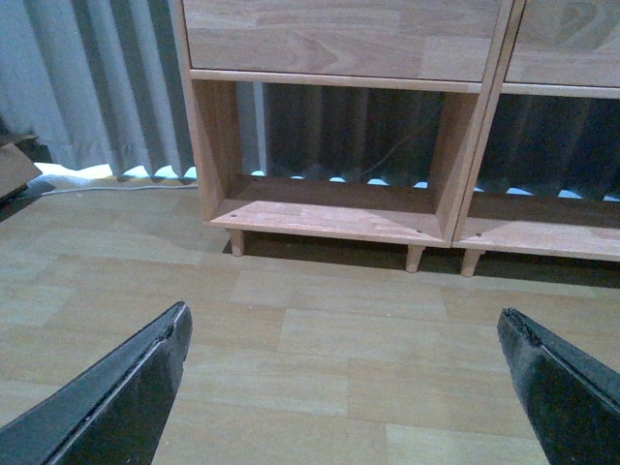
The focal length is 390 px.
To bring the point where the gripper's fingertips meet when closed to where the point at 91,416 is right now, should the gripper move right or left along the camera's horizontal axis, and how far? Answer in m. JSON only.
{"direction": "left", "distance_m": 0.045}

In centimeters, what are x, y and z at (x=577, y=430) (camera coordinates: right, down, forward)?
(5.3, 3.8, 7.6)

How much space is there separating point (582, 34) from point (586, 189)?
663 millimetres

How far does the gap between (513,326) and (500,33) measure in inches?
29.32

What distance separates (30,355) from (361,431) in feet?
2.167

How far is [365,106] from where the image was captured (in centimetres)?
111.0

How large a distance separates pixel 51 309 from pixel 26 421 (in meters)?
0.985

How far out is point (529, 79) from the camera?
2.345 feet

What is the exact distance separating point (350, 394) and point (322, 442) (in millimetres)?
104

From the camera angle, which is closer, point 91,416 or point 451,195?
point 91,416

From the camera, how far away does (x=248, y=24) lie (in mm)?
711

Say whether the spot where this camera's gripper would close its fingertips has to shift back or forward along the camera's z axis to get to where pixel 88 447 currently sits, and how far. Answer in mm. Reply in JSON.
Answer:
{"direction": "back", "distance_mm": 39}

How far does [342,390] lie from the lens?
708 millimetres

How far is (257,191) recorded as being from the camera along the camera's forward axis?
3.707ft

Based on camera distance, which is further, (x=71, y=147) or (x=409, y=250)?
(x=71, y=147)

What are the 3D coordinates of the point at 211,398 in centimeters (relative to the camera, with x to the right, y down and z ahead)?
(-17.6, 28.7, 69.0)

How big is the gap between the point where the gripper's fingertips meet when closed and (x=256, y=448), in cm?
60.9

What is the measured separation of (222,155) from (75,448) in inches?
39.13

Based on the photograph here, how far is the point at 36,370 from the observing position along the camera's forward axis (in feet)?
2.397

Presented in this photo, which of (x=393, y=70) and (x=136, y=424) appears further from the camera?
(x=393, y=70)

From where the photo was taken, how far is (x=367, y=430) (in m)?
0.643

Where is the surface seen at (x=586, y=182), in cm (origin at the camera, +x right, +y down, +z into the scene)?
(84.4, -16.9, 116.7)

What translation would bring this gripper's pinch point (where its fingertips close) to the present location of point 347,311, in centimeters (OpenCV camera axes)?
(7.7, 14.5, 77.9)

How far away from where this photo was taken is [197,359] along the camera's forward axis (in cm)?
76.1

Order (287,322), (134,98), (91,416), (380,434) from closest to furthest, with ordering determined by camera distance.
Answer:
(91,416) → (380,434) → (287,322) → (134,98)

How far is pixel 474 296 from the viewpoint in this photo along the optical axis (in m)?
0.925

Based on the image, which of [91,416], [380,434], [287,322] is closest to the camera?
[91,416]
